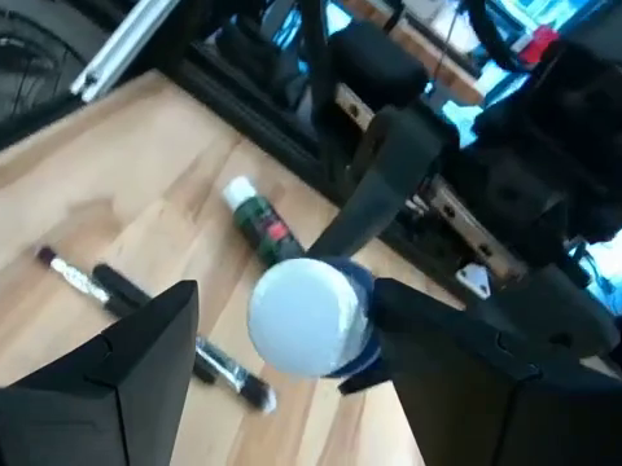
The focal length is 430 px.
Input: To bring the camera into contact with one of the green bottle seen at (262, 225) or the white cap seen at (305, 319), which needs less travel?
Output: the white cap
Input: If pixel size alone were used to judge real size, would that method underestimate or overestimate the white cap seen at (305, 319) relative to the green bottle seen at (262, 225)?
Output: overestimate
